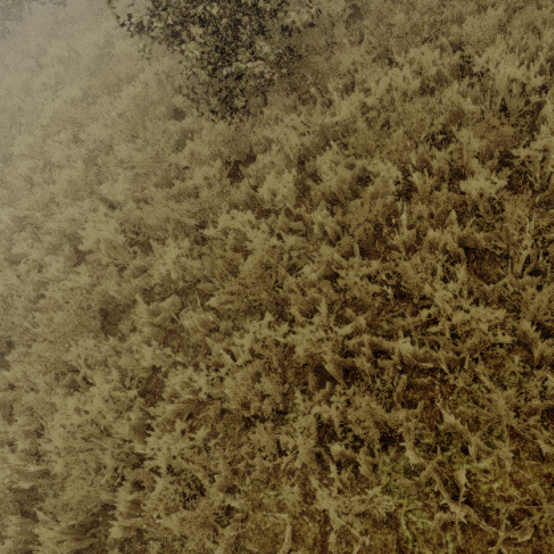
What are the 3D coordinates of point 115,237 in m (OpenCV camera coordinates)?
(-2.11, -0.52, 5.64)

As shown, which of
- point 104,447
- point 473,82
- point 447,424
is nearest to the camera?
point 447,424

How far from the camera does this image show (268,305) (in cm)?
455

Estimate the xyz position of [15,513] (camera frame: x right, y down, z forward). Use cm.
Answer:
(-266, 241, 443)

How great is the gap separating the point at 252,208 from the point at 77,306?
241cm

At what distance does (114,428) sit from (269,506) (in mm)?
1709

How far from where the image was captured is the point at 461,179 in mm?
4570

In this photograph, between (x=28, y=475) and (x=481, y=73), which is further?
(x=481, y=73)

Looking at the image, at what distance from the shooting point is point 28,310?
5820 millimetres

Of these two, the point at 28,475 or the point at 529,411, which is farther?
the point at 28,475

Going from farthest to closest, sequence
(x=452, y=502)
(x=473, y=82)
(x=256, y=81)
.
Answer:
(x=256, y=81) → (x=473, y=82) → (x=452, y=502)

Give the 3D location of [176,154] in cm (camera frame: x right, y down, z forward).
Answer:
(-151, -187, 648)

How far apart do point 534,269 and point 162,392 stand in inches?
153

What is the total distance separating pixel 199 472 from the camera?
12.2 feet

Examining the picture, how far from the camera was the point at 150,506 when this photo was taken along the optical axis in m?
3.64

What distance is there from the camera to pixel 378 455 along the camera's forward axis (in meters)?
3.21

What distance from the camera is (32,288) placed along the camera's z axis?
6210 mm

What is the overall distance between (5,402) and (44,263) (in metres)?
2.11

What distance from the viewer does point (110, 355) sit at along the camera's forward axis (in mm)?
4906

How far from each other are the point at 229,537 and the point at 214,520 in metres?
0.26

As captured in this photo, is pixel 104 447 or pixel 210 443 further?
pixel 104 447

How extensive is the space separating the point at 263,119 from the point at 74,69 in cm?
634

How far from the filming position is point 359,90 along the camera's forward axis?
18.6 feet
